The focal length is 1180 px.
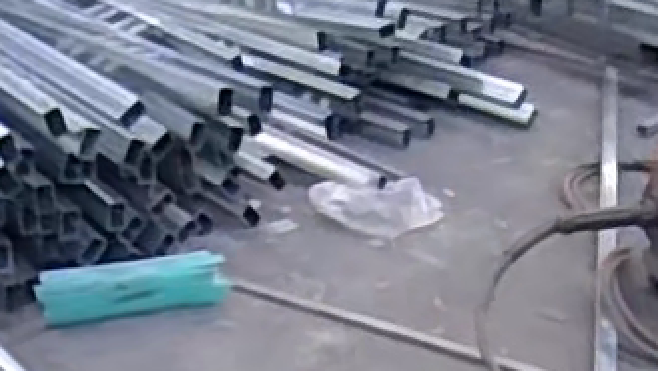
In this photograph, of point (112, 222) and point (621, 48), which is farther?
point (621, 48)

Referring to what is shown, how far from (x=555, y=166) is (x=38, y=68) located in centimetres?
89.7

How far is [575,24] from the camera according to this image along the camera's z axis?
256.2 cm

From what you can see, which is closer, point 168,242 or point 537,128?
point 168,242

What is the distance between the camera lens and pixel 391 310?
1.770m

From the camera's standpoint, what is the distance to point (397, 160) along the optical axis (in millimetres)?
2147

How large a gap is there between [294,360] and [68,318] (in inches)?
12.61

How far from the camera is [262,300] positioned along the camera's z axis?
1785 mm

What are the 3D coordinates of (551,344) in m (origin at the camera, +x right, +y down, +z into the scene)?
(0.312, 0.223, 1.638)

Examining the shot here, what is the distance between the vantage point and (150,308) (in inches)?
68.70

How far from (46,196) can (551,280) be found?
2.406ft

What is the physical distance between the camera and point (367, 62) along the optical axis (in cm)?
230.0

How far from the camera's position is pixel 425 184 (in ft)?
6.766

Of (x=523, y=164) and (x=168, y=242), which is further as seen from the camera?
(x=523, y=164)

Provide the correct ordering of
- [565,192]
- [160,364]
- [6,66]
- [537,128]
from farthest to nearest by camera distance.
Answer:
[537,128] > [565,192] > [6,66] > [160,364]

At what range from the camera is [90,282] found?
170.4 cm

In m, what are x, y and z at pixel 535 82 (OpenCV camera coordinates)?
(0.479, -0.239, 2.733)

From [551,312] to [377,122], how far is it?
0.685 m

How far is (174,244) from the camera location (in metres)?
1.902

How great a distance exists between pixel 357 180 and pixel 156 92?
1.273 ft

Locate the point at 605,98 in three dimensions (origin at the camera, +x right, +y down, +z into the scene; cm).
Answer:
(55.2, -17.5, 234.1)

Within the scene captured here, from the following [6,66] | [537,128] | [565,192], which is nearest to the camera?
[6,66]

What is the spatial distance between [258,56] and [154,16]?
0.251 meters
